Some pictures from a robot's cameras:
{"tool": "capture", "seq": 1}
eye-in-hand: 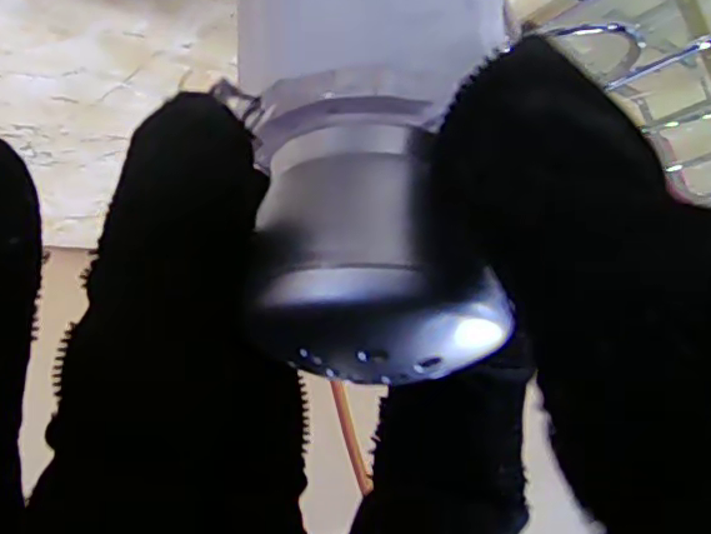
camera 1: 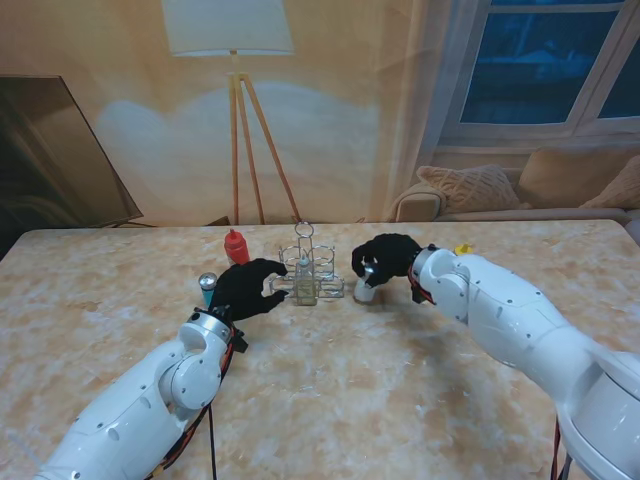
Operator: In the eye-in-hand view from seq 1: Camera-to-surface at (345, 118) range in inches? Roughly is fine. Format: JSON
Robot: {"value_in": 4}
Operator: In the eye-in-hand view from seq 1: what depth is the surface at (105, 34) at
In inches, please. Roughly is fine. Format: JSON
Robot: {"value_in": 7}
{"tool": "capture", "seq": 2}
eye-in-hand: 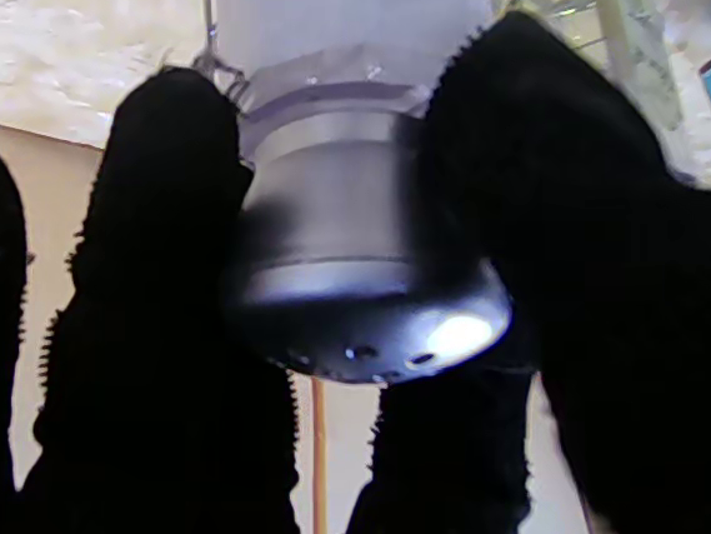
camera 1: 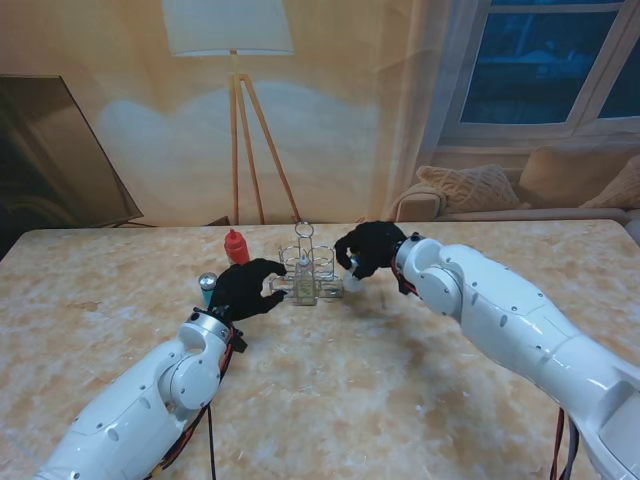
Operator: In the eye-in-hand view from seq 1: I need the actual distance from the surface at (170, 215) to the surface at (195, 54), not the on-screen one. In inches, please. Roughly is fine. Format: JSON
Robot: {"value_in": 4}
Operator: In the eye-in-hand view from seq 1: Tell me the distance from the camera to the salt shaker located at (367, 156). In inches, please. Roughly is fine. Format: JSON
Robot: {"value_in": 4}
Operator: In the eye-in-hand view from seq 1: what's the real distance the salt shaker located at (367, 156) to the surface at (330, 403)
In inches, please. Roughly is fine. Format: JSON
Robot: {"value_in": 14}
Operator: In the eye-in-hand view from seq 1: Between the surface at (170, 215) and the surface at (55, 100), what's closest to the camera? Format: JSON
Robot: {"value": "surface at (170, 215)"}
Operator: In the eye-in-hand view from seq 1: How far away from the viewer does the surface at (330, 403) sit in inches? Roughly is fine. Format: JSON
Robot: {"value_in": 17}
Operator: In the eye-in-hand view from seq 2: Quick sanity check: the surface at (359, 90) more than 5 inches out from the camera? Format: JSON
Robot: {"value": false}
